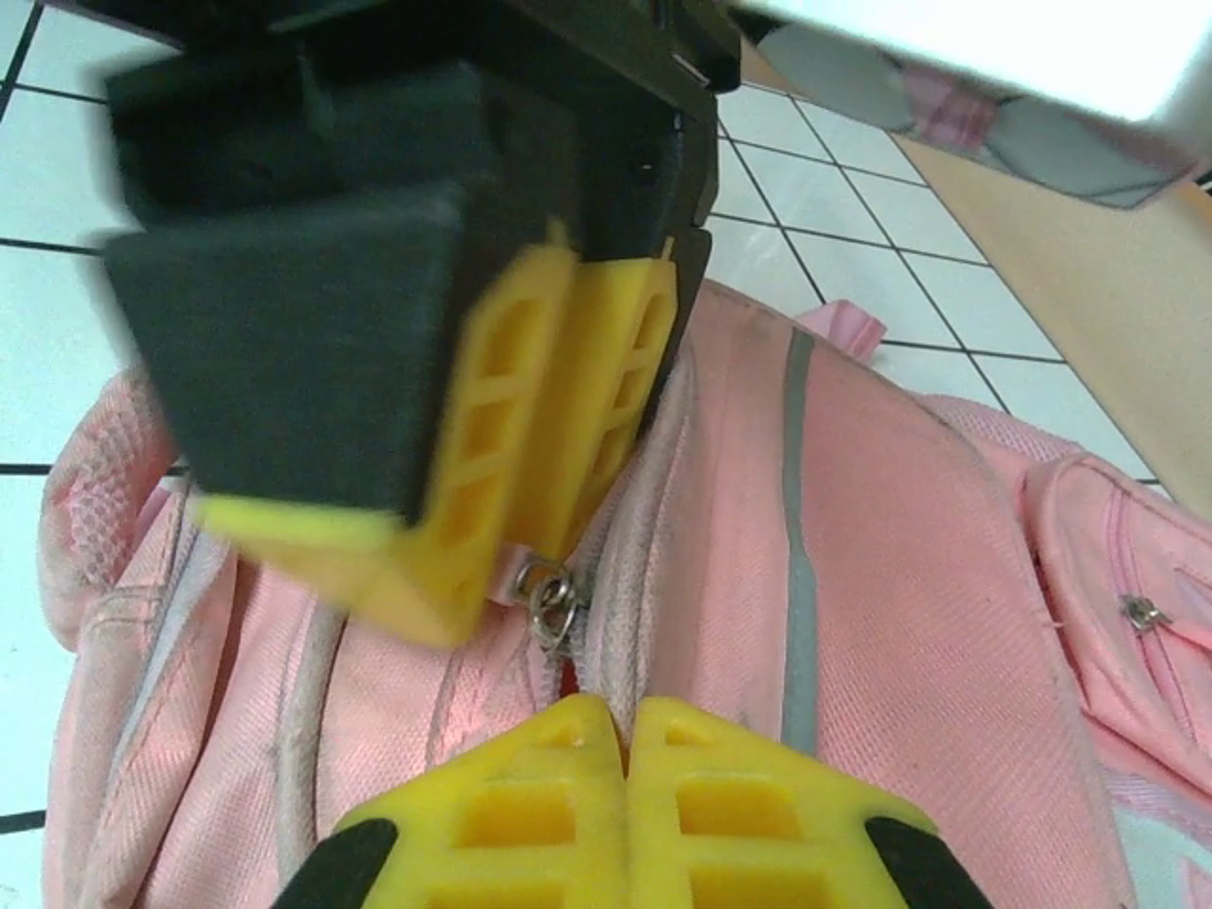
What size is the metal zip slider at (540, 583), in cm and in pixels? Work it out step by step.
Physical size ≈ 1.3 cm
Edges: (525, 558), (569, 631)
Size in pixels = √((569 − 525)² + (631 − 558)²) = 85 px
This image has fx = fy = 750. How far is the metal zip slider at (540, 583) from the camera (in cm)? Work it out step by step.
Distance from the camera = focal length × physical size ÷ size in pixels = 750 × 1.3 ÷ 85 = 11.5 cm
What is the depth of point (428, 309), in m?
0.072
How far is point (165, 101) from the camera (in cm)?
8.6
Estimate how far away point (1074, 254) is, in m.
0.539
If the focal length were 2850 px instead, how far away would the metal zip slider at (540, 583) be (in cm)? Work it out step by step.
Distance from the camera = focal length × physical size ÷ size in pixels = 2850 × 1.3 ÷ 85 = 43.6 cm
